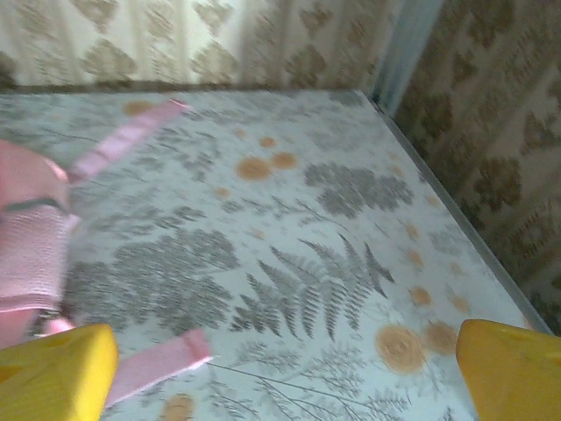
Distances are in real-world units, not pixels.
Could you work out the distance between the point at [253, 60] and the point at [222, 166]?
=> Measured in 3D, the distance from the point at [253, 60] to the point at [222, 166] is 0.207 m.
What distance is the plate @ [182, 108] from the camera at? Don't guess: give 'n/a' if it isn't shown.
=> n/a
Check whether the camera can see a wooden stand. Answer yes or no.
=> no
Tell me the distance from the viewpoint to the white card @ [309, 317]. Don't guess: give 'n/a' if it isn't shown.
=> n/a
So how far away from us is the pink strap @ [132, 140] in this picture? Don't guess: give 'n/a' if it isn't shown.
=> Seen from the camera, the pink strap @ [132, 140] lies at a depth of 0.395 m.
